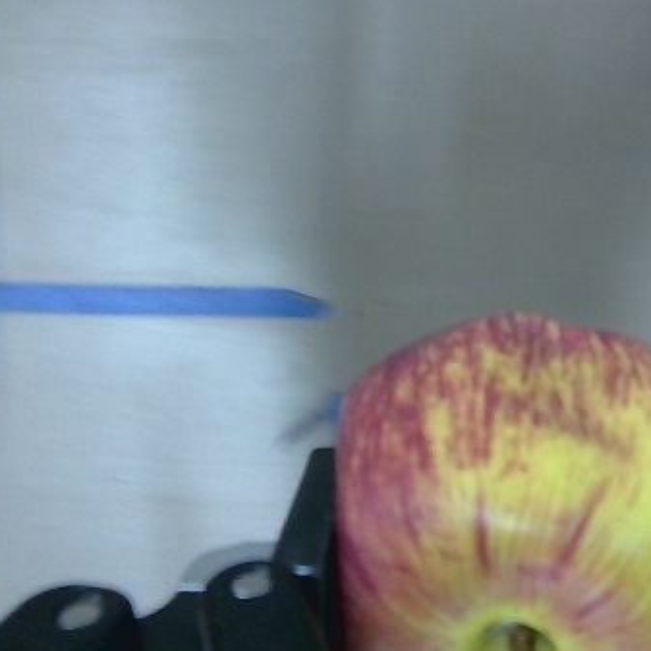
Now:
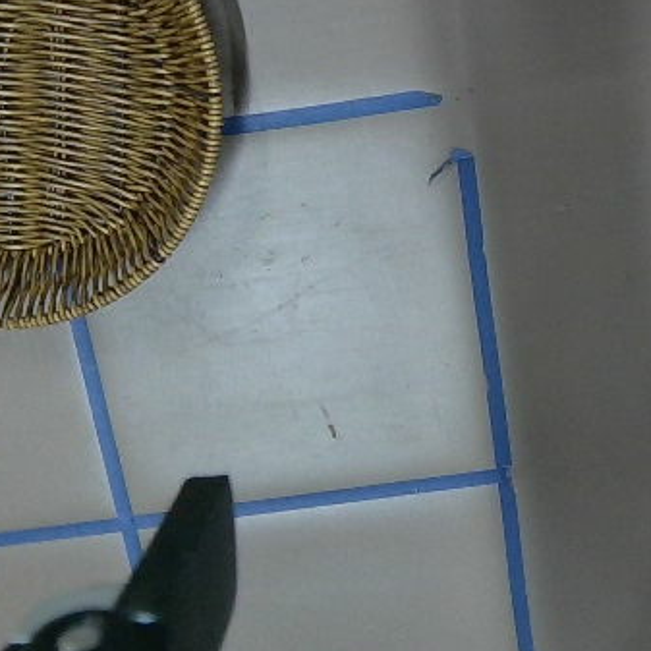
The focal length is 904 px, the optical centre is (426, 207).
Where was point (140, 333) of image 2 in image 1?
out of view
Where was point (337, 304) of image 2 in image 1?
hidden
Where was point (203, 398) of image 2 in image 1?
out of view
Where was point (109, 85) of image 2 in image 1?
out of view
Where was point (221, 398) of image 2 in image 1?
out of view
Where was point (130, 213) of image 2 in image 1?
out of view
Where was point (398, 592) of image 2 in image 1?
out of view
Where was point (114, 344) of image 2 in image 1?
out of view
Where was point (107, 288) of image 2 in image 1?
out of view
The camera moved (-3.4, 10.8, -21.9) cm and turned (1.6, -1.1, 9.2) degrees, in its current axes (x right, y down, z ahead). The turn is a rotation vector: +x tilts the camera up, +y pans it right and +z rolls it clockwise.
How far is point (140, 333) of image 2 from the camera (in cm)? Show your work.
In image 1: out of view, so can't triangulate
Depth by eye ≈ 54.0 cm
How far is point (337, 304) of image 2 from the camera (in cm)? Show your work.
In image 1: hidden, so can't triangulate
Depth by eye ≈ 53.6 cm
